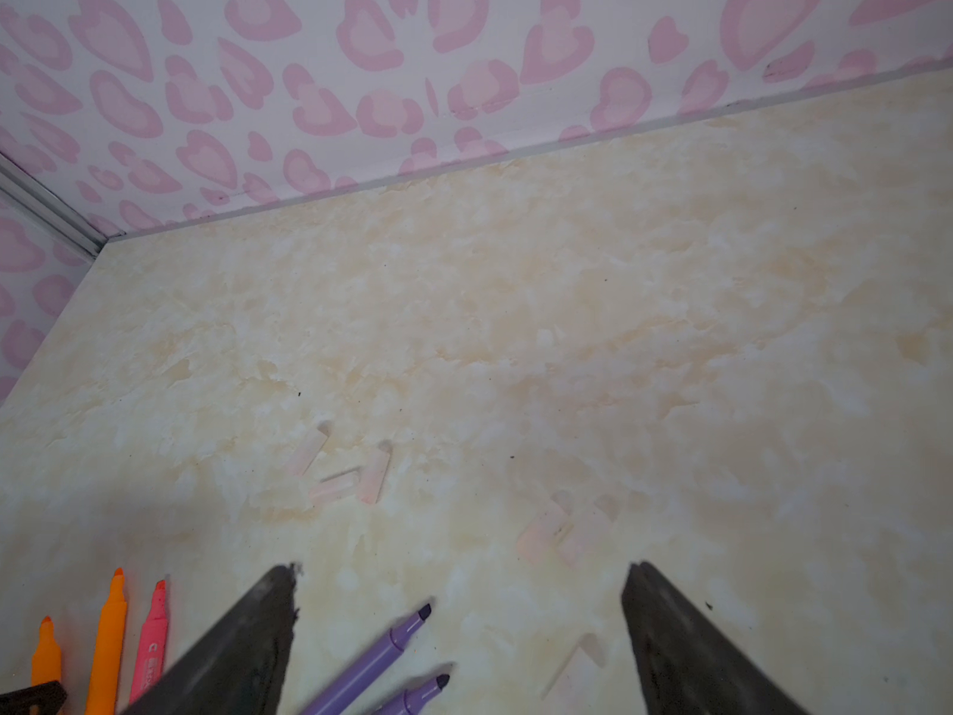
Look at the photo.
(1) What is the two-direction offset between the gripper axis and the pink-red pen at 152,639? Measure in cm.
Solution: 21.2 cm left, 20.3 cm down
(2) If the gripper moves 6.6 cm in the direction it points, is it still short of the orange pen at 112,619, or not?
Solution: yes
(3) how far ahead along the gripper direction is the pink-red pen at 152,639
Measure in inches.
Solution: 4.3 in
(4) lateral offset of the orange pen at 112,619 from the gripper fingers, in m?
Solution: 0.254 m left
